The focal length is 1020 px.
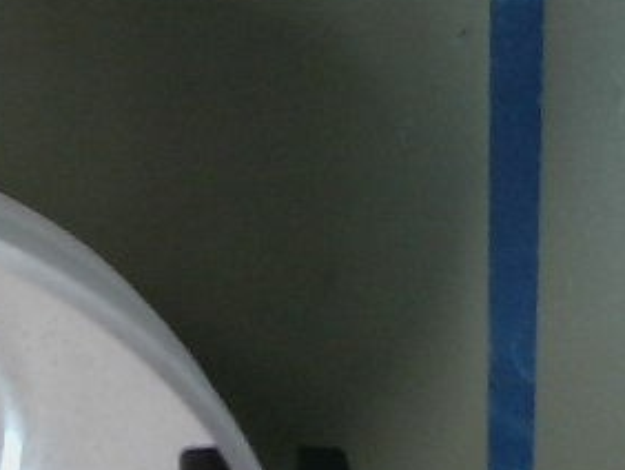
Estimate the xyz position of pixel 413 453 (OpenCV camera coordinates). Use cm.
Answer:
(2.0, 4.4, 21.6)

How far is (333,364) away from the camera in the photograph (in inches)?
8.07

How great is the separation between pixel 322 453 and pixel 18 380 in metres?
0.065

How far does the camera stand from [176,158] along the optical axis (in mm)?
183

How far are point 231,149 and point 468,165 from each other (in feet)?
0.146

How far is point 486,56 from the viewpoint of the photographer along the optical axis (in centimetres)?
18.7

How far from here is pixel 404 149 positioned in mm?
190

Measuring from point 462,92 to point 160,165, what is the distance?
56mm

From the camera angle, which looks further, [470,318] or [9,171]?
[470,318]

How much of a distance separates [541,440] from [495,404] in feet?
0.045

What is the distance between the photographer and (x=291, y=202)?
0.190 metres

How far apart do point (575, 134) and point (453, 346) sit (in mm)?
47

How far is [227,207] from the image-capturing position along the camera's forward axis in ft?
0.618

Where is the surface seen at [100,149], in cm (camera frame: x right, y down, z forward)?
(-3.8, -1.5, 18.0)

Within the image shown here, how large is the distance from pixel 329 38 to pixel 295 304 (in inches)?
2.03

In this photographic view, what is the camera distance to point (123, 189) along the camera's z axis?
0.603 feet

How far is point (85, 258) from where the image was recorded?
178 millimetres

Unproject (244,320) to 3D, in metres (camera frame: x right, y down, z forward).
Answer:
(-0.013, 0.016, 0.198)

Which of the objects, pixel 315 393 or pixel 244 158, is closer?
pixel 244 158

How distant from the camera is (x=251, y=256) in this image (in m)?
0.193
